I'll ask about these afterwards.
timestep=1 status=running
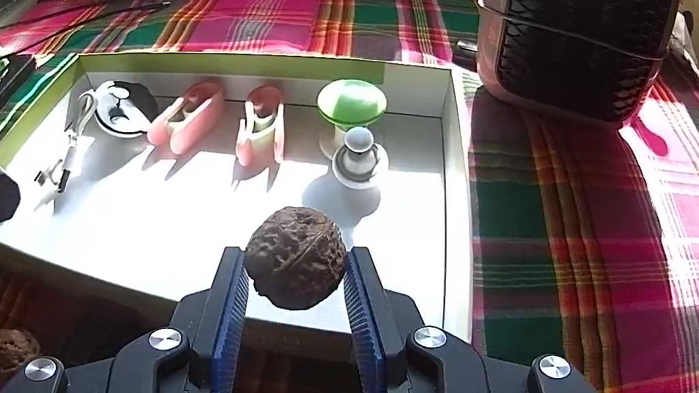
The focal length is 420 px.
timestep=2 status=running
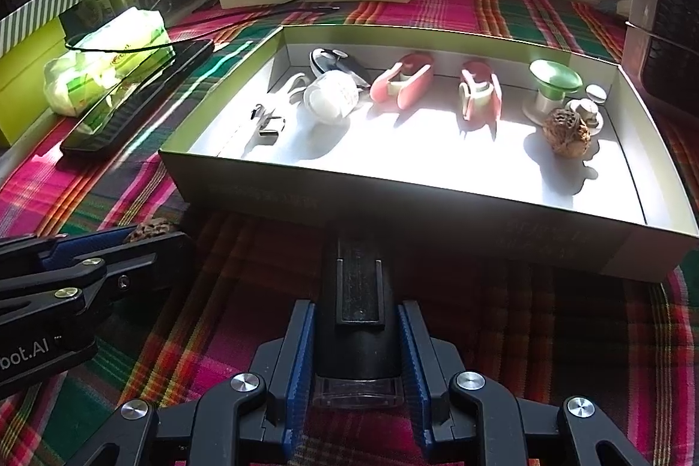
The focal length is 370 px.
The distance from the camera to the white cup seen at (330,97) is 19.6 cm.
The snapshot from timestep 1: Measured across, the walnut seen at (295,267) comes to 2.9 cm.
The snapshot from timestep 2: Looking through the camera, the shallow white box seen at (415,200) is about 13.1 cm away.
